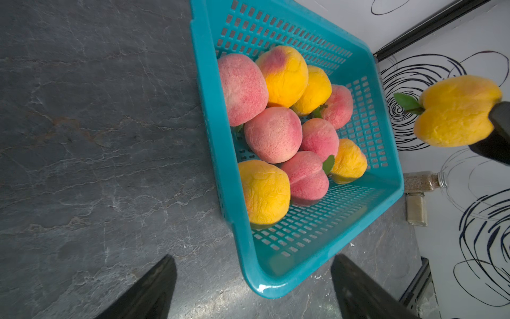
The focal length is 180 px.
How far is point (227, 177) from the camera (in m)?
0.13
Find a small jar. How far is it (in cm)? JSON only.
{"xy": [420, 182], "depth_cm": 51.1}
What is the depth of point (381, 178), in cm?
33.9
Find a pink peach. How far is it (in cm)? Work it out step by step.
Pixel: (273, 133)
Edge pixels: (253, 151), (299, 118)
Span in pixels = sqrt((299 - 253)^2 + (151 - 118)^2) = 57 px
True span ≈ 7.1 cm
Depth = focal length * true span / span in pixels = 180 * 7.1 / 57 = 22.4 cm
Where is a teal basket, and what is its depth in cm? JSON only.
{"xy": [282, 253], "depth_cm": 16.2}
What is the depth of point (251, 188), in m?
0.18
